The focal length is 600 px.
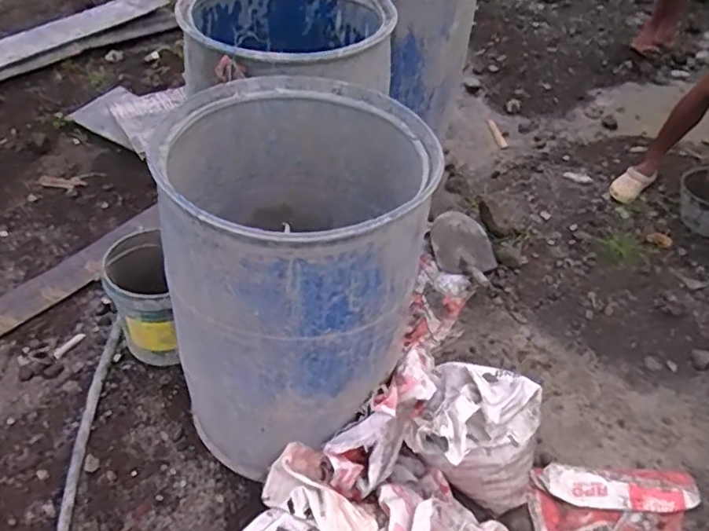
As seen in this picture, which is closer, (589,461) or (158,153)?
(158,153)

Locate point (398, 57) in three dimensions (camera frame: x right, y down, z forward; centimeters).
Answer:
(12.4, -57.9, 166.3)

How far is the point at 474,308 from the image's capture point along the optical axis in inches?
70.85

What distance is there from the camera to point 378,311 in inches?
43.50

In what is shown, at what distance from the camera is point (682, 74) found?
2.503m

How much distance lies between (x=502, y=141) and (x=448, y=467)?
1408mm

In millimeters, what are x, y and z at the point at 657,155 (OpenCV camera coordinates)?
(1016, -368, 2004)

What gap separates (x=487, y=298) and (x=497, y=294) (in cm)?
3.4

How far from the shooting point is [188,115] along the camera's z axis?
1.201 meters

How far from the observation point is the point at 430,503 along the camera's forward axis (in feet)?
4.240

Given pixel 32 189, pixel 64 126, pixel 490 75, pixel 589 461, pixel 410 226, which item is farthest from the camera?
pixel 490 75

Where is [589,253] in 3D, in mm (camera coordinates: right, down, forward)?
(740, -38, 1885)

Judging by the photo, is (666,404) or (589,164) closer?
(666,404)

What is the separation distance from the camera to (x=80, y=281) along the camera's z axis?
176.2cm

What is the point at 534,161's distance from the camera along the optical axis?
221.3 cm

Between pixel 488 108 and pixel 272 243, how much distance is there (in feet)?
5.870

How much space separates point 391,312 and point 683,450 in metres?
0.861

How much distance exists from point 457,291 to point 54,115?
170.6cm

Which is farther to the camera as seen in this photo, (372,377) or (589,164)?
(589,164)

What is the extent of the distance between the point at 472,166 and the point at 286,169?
3.352 feet

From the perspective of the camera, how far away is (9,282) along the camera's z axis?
5.906 ft

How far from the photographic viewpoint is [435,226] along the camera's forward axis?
1.987 metres

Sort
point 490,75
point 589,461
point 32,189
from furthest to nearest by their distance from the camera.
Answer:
point 490,75 → point 32,189 → point 589,461
